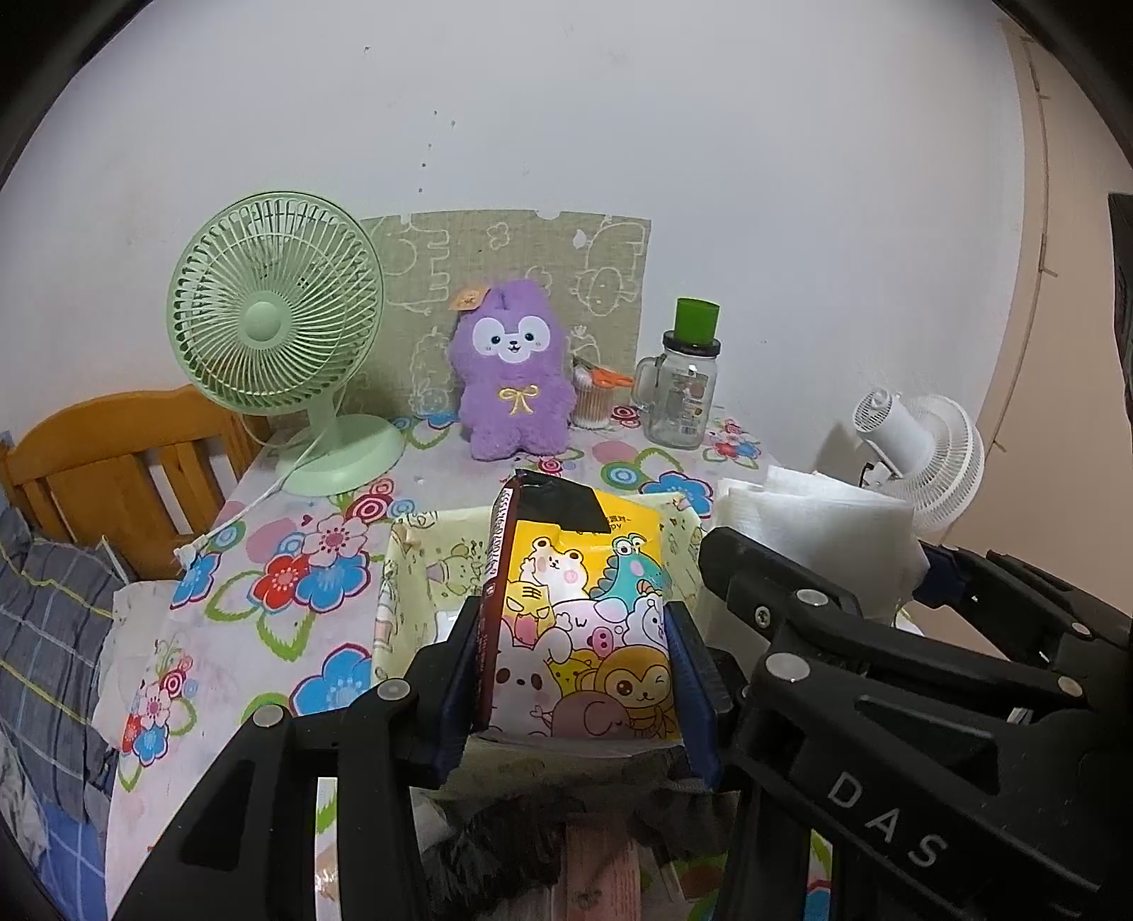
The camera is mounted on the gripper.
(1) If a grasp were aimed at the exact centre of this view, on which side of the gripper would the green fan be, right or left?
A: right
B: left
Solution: B
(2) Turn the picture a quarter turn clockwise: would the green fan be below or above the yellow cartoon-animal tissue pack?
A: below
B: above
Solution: B
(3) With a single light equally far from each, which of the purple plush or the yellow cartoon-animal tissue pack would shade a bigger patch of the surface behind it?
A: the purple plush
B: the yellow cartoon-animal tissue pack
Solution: A
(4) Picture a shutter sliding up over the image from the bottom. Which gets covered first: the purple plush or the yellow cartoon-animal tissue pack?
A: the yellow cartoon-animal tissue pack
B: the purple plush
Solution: A
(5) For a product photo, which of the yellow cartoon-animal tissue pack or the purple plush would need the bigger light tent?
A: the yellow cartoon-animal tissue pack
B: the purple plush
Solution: B
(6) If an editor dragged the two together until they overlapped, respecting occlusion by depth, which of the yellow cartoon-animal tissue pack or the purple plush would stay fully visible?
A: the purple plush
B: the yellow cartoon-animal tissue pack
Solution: B
